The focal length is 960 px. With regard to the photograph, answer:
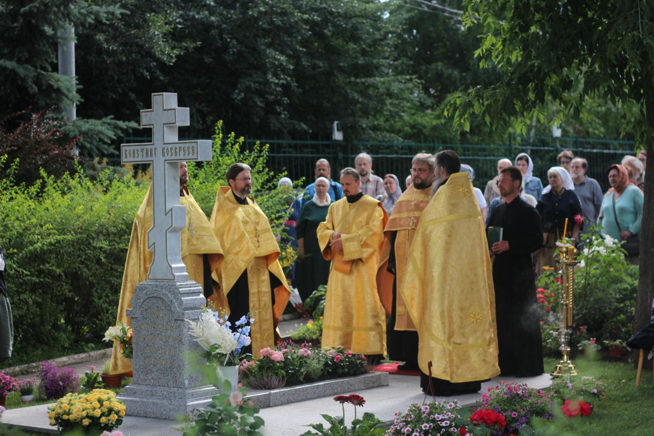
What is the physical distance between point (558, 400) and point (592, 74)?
3249 mm

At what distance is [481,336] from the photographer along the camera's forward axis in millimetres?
8180

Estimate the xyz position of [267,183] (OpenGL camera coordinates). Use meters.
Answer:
(-1.10, 0.64, -17.81)

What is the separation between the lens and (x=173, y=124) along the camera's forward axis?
779 centimetres

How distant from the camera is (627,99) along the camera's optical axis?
9242mm

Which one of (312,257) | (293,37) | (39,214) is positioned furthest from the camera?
(293,37)

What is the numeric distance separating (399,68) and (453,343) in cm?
2696

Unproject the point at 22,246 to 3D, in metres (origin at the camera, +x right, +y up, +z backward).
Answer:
(-3.30, -0.30, -10.43)

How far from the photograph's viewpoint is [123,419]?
727 centimetres

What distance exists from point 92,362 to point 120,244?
1481 mm

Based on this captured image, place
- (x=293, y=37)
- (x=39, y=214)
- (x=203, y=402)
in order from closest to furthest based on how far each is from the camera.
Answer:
(x=203, y=402), (x=39, y=214), (x=293, y=37)

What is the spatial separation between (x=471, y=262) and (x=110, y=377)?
135 inches

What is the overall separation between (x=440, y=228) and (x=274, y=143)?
37.5 feet

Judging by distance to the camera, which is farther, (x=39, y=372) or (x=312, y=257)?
(x=312, y=257)

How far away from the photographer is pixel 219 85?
23094mm

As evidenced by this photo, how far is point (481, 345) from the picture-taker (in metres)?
8.17

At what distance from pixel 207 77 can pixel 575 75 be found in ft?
46.6

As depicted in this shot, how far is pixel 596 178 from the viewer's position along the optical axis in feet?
84.1

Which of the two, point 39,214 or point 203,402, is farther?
point 39,214

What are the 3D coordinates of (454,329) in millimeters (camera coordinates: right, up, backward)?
(1083, -947, -8148)

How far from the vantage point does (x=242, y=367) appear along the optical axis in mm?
8211

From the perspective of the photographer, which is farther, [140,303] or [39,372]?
[39,372]

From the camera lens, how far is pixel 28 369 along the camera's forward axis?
1014 centimetres
